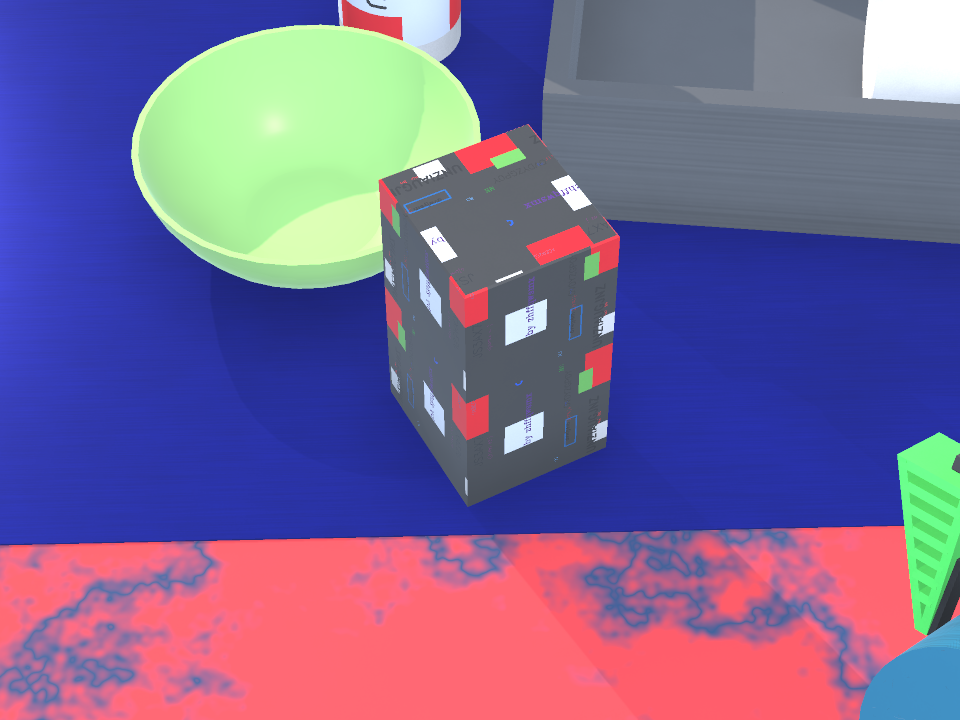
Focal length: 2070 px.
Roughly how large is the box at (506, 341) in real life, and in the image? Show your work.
True span ≈ 14.5 cm
Endpoints: (494, 137), (515, 485)
Span in the image = sqrt((515 - 494)^2 + (485 - 137)^2) = 349 px
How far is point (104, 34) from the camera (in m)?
1.038
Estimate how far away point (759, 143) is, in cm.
90.6
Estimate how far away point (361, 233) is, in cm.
94.0
